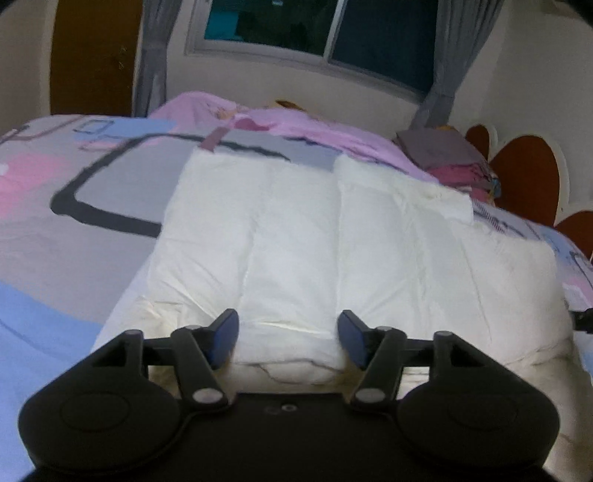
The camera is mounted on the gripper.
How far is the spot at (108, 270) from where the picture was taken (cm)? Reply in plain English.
Its depth is about 16.3 centimeters.
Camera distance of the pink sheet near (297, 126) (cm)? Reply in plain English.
Approximately 58.0 centimeters.
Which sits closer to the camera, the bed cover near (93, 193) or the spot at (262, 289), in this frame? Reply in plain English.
Should be the spot at (262, 289).
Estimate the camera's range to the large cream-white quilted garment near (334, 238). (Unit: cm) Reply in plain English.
Depth: 20.6 centimeters.
